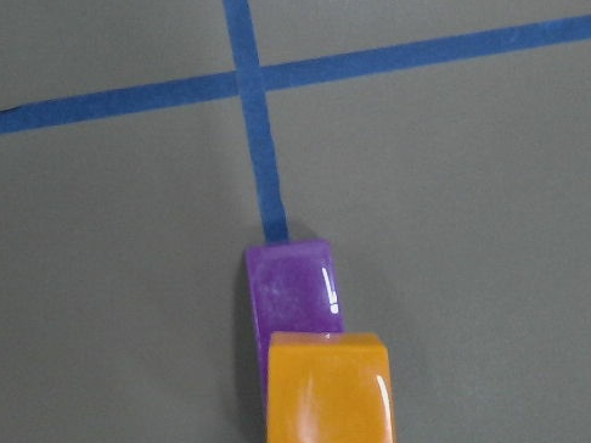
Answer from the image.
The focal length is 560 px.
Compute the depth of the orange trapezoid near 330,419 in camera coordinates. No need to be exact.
Approximately 15cm.
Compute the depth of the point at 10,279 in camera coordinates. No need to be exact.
Approximately 22cm.
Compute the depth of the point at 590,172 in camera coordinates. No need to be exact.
Approximately 24cm.
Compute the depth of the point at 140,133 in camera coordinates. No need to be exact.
Approximately 22cm.
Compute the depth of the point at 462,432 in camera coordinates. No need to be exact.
Approximately 24cm.
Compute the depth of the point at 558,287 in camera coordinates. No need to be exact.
Approximately 24cm.
